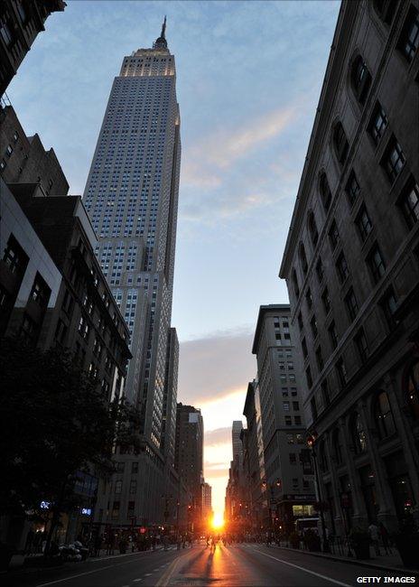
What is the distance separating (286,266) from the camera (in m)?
60.5

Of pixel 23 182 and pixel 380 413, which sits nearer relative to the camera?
pixel 380 413

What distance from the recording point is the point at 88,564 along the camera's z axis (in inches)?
1030

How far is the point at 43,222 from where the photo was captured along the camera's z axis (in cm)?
4688

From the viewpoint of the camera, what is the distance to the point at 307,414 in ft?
167

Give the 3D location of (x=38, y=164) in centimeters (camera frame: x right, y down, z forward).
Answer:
(-2737, -2058, 6038)

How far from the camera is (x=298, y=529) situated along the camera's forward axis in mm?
59000

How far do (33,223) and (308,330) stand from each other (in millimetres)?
37149

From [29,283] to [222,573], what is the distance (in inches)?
1112

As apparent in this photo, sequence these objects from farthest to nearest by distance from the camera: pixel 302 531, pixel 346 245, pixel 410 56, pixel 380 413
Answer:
pixel 302 531
pixel 346 245
pixel 380 413
pixel 410 56

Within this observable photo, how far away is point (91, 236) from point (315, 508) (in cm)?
4464

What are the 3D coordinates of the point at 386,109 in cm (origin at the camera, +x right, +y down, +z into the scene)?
(1264, -1309, 2689)

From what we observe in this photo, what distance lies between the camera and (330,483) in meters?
40.6

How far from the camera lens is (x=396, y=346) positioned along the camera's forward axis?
83.2ft

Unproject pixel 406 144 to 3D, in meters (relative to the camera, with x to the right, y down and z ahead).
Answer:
(12.78, -9.68, 24.45)

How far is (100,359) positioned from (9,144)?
3342 centimetres

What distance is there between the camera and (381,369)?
90.4ft

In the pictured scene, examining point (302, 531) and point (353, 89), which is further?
point (302, 531)

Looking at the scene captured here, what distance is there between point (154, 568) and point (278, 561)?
25.7ft

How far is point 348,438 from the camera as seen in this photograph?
34.4 meters

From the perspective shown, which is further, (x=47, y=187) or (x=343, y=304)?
(x=47, y=187)

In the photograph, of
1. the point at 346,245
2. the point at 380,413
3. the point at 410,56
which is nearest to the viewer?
the point at 410,56

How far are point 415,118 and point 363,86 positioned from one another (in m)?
10.3
